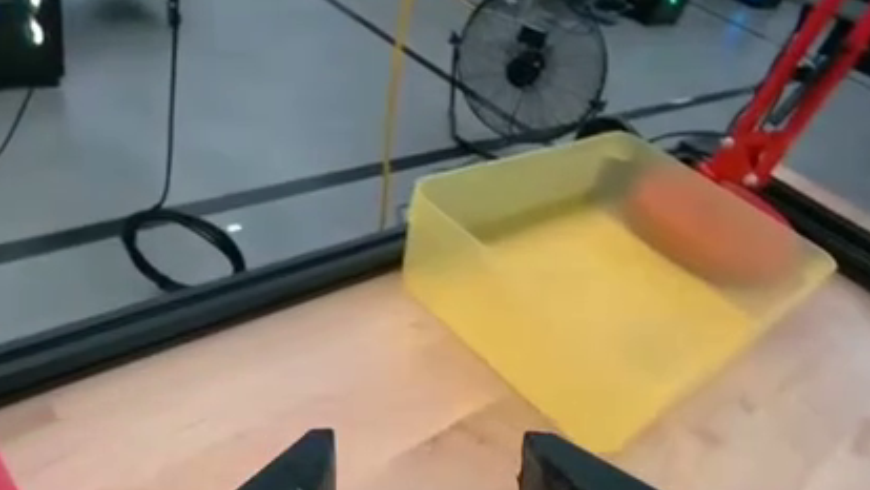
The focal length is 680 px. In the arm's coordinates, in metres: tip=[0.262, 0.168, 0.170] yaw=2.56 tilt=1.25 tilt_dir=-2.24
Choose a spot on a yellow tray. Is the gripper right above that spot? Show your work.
Yellow tray: at (606, 282)
Where the gripper would land: below the picture
Gap right in the picture ≈ 0.212 m
Gap up in the picture ≈ 0.336 m
Picture right, in the arm's axes = (cos(yaw), sin(yaw)) = (cos(2.56), sin(2.56)) = (-0.836, 0.549)
Picture up, in the arm's axes = (-sin(yaw), cos(yaw)) = (-0.549, -0.836)
Move = gap right × picture right + gap up × picture up = 0.212 × (-0.836, 0.549) + 0.336 × (-0.549, -0.836) = (-0.362, -0.165) m
New position = tip + move = (0.262, 0.168) + (-0.362, -0.165) = (-0.100, 0.003) m
Length of the move = √((-0.362)² + (-0.165)²) = 0.398 m
Lined up (within 0.02 m)? 0.398 ≥ 0.02, so no
